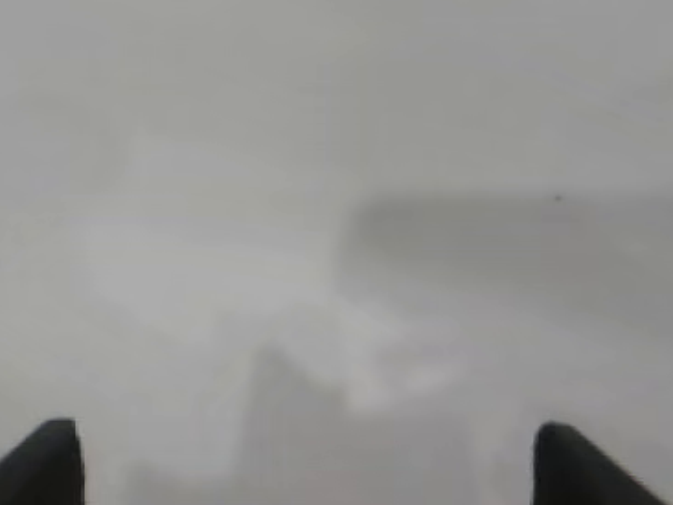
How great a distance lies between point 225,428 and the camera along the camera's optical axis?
9.39 inches

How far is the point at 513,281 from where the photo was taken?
0.227 meters

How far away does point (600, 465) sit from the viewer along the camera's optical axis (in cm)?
11.0

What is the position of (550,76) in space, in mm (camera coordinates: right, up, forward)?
(52, 43, 231)

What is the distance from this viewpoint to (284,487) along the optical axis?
9.20 inches

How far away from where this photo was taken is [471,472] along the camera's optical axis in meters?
0.224

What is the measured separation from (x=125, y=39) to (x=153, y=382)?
0.094 metres

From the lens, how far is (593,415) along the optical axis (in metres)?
0.220

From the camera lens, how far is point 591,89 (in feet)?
0.751

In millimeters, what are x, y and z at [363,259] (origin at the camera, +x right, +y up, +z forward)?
(7, -2, 236)

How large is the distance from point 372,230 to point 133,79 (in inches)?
3.11

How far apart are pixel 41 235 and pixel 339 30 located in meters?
0.098

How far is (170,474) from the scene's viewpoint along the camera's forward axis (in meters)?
0.240

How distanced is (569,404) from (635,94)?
7.5 centimetres

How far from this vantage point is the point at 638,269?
0.222 meters

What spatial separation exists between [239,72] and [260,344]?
7.2cm

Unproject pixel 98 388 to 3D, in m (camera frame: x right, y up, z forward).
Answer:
(-0.063, -0.036, 0.247)

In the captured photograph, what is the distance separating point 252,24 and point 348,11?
26 mm
